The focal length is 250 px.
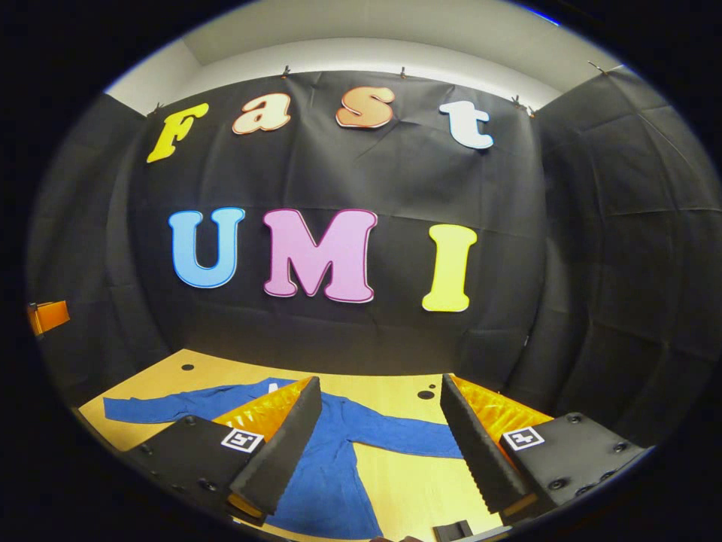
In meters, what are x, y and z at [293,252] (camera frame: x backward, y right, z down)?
(-0.727, -0.210, -0.065)

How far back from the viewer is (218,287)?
746 millimetres

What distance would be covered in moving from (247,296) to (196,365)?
1.320ft

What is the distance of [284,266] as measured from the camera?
0.733m

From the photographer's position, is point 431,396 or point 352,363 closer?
point 431,396

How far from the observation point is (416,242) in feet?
2.408

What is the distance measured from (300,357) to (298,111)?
3.323ft

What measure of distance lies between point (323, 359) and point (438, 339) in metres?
0.411

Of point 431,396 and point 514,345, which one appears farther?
point 514,345

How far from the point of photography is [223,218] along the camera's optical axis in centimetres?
72.1

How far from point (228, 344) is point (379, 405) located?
1.977ft

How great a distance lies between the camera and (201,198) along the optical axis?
69.9 cm

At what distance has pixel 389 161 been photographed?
71.9 cm

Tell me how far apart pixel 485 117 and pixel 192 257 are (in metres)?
1.321

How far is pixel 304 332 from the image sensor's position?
2.525 ft

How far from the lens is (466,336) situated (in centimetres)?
77.5

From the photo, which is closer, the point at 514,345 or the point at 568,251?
the point at 568,251

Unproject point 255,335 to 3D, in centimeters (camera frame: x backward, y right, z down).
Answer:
(-77.4, -38.1, 25.6)

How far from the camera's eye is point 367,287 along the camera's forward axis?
29.04 inches

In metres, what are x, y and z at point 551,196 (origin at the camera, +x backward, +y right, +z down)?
(-0.703, 0.763, -0.356)

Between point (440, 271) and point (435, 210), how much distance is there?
0.227 metres
